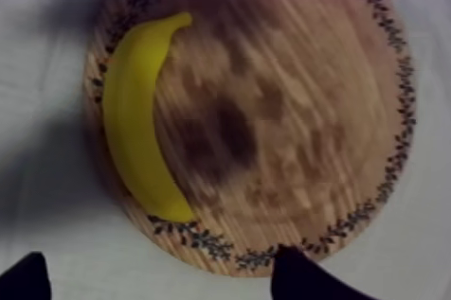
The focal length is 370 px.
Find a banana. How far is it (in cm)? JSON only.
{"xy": [137, 59], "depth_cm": 20.9}
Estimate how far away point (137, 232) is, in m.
0.280
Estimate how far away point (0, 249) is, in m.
0.261
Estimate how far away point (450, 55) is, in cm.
29.8
